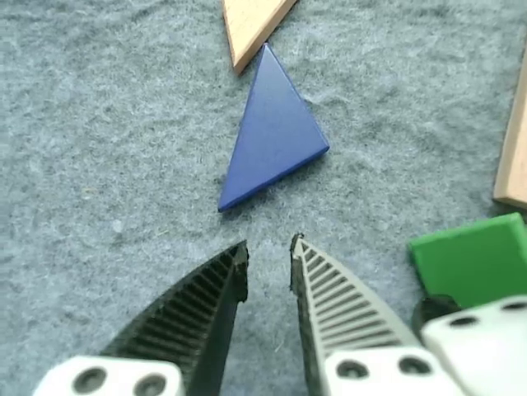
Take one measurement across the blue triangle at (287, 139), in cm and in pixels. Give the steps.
Actual size ≈ 3.3 cm
Endpoints: (240, 126), (327, 150)
Apparent size = sqrt((327 - 240)^2 + (150 - 126)^2) = 90 px
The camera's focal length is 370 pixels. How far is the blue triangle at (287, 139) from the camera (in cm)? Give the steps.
Depth = focal length * actual size / apparent size = 370 * 3.3 / 90 = 13.6 cm
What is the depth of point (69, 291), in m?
0.142
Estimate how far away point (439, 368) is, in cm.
7.2
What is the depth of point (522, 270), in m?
0.106
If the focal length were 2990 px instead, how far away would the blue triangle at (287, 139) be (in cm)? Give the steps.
Depth = focal length * actual size / apparent size = 2990 * 3.3 / 90 = 109.6 cm
